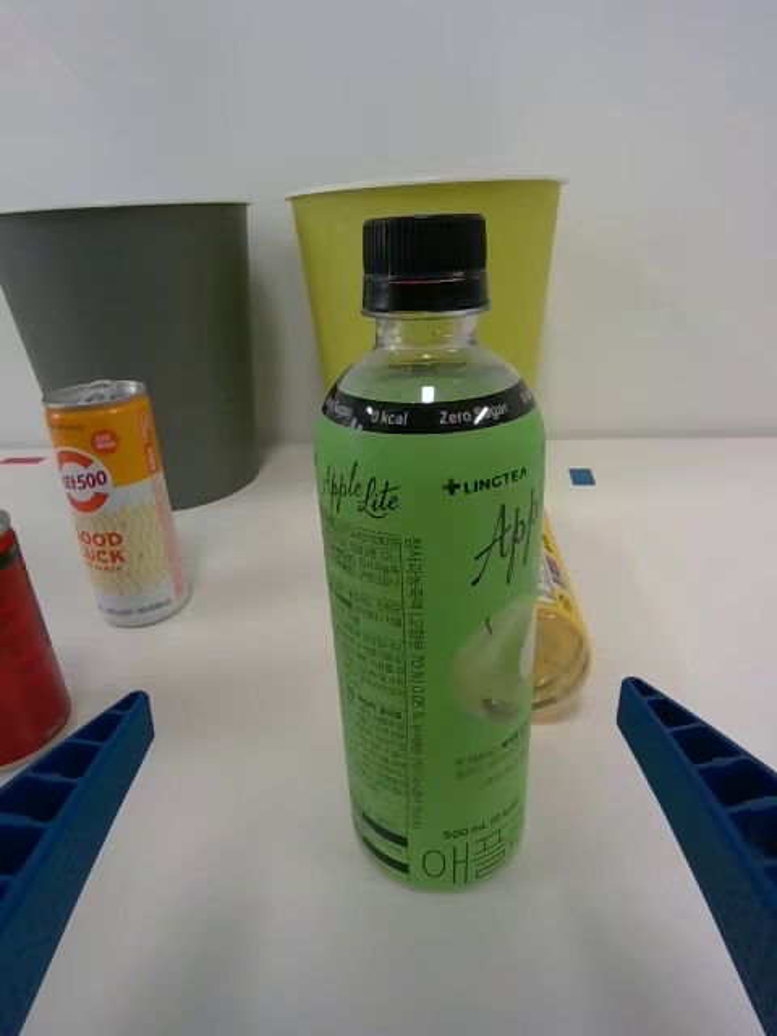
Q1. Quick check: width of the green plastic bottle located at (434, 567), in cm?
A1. Approximately 5.9 cm.

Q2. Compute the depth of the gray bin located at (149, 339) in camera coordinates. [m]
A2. Around 0.457 m.

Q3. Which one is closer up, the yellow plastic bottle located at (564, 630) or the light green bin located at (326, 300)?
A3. The yellow plastic bottle, it seems.

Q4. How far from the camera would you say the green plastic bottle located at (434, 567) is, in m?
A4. Depth: 0.159 m.

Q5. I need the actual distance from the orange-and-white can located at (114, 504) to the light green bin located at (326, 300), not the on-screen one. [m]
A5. About 0.214 m apart.

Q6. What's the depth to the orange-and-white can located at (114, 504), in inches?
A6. I'd say 13.1 in.

